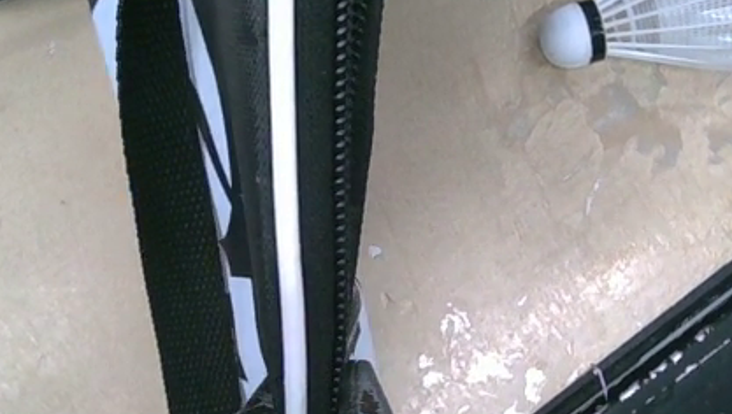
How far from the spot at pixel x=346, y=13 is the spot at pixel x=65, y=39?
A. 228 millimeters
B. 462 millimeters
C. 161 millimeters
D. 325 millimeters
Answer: A.
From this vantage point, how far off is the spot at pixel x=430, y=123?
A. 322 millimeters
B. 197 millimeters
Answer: A.
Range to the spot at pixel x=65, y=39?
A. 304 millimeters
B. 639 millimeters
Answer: A.
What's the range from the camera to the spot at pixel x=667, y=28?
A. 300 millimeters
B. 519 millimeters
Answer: A.
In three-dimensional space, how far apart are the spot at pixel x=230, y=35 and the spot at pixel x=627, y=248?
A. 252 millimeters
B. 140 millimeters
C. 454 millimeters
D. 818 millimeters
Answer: A.
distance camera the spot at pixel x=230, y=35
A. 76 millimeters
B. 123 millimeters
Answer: B.
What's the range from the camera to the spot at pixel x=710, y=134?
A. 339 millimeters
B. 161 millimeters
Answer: A.
